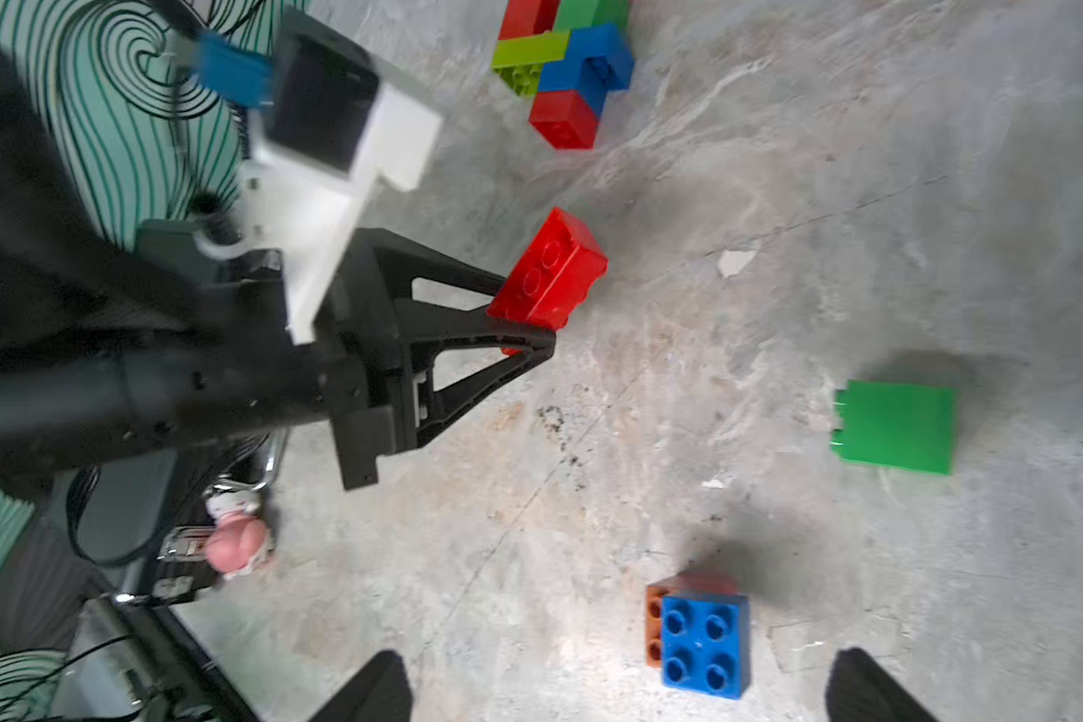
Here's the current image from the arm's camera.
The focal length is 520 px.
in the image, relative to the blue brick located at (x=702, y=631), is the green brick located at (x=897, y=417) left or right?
Right
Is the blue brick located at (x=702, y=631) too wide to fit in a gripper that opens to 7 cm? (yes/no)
No
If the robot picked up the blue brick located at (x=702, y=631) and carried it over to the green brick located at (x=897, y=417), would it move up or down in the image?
Up
